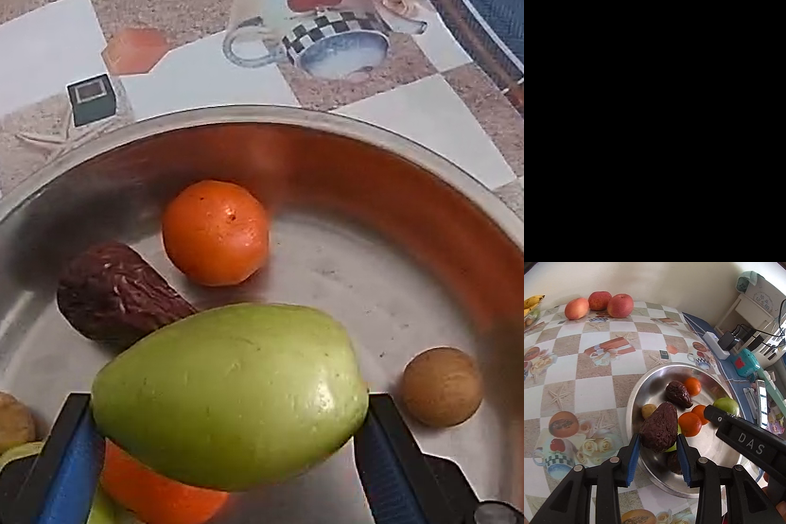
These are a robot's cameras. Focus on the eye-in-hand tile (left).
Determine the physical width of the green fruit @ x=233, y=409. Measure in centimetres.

Just about 4.8 centimetres.

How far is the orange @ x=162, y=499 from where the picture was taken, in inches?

That's 5.7 inches.

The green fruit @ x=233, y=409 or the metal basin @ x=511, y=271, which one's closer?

Pretty sure it's the green fruit.

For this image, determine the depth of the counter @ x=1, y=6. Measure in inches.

Estimated at 10.7 inches.

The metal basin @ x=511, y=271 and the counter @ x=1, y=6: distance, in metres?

Close to 0.272 metres.

